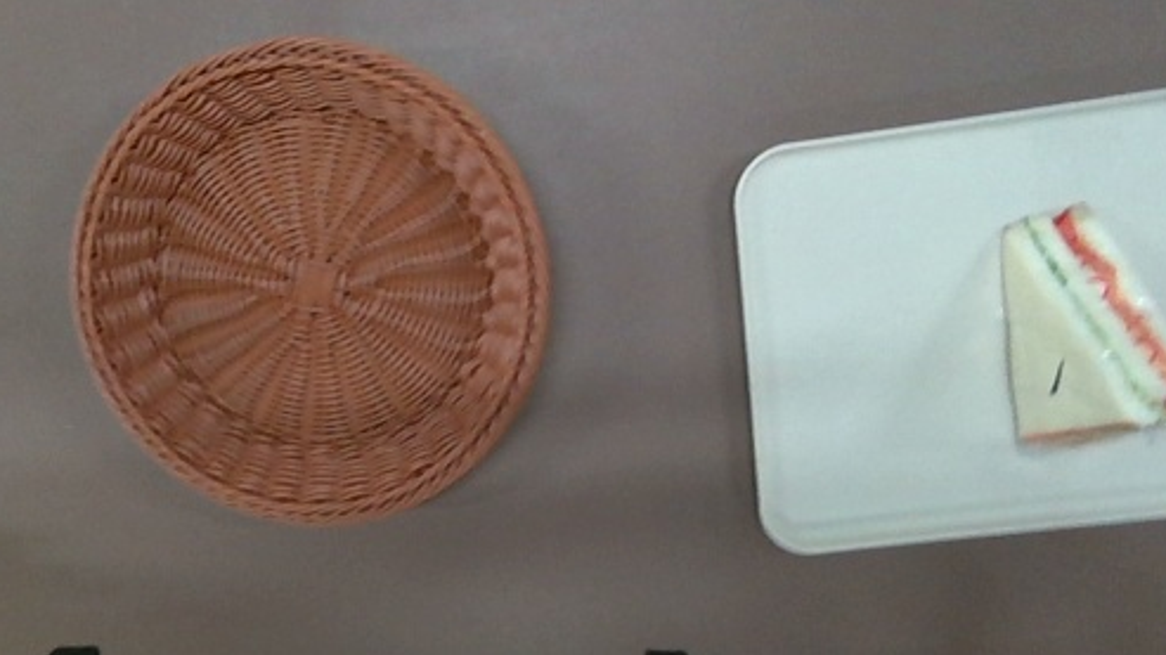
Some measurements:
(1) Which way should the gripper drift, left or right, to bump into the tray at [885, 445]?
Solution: right
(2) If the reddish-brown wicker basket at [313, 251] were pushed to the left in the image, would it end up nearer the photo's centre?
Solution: no
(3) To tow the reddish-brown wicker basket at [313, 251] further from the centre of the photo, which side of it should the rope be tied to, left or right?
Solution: left
